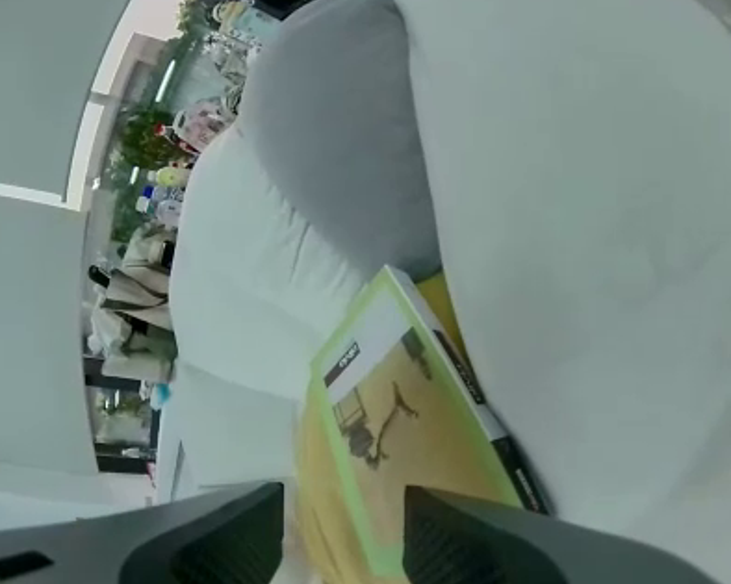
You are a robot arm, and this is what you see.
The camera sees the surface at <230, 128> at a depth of 36.2 cm.
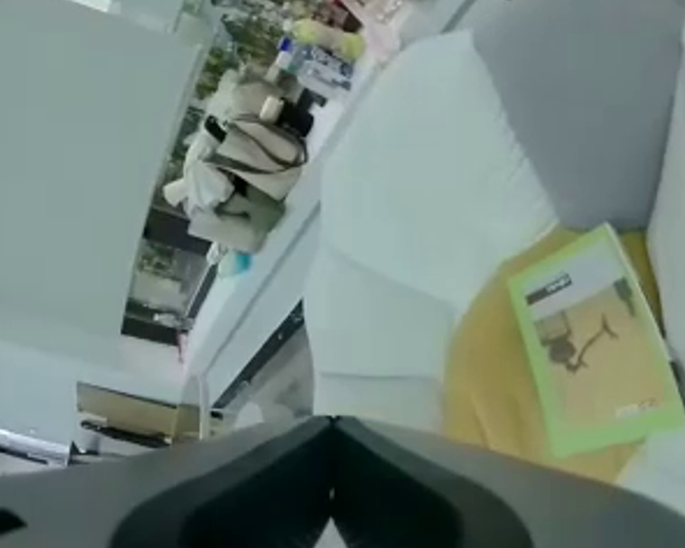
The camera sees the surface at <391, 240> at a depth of 64.1 cm.
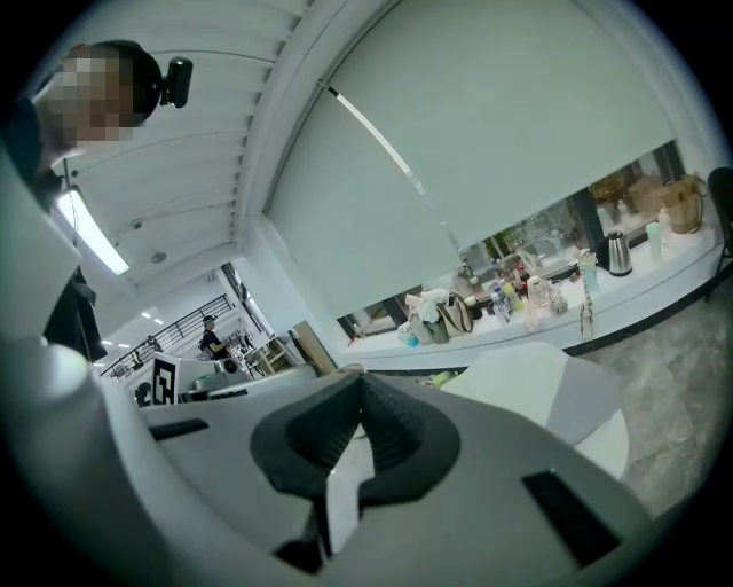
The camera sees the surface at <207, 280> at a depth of 446.4 cm.
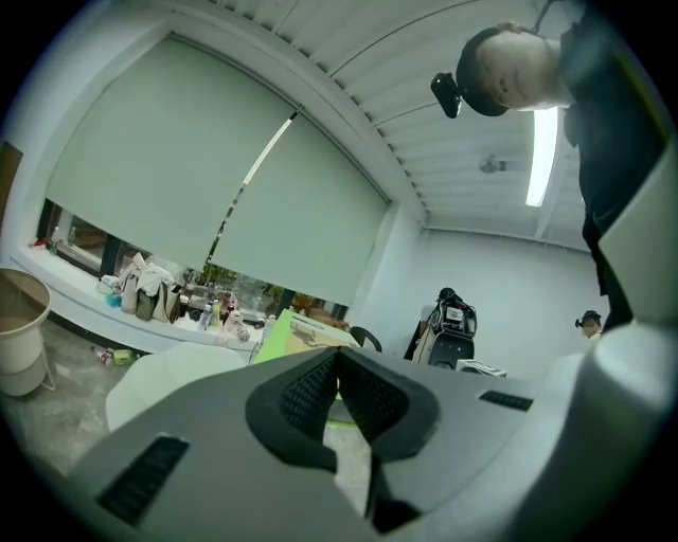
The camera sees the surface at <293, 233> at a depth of 148.0 cm.
